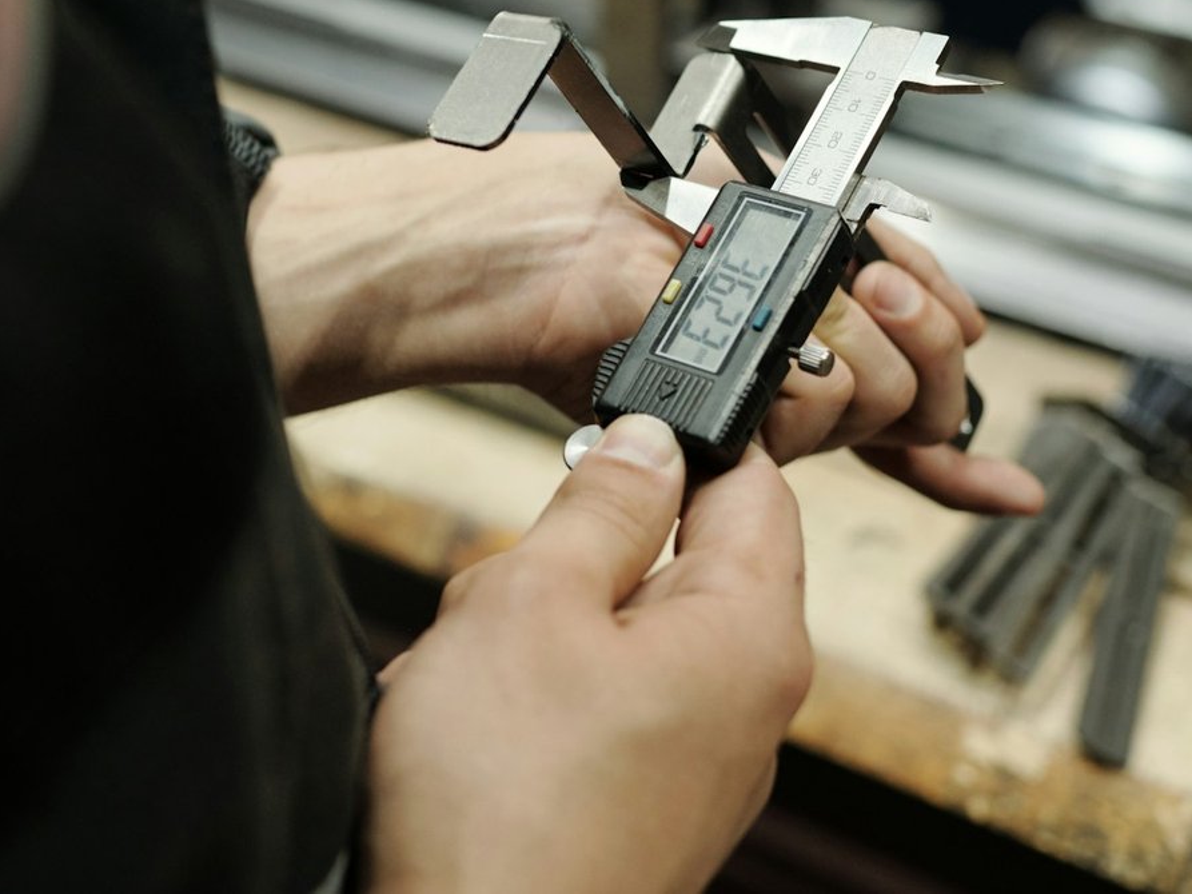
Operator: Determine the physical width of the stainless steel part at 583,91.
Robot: Approximately 30 millimeters.
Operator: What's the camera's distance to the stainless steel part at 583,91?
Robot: About 591 millimeters from the camera.
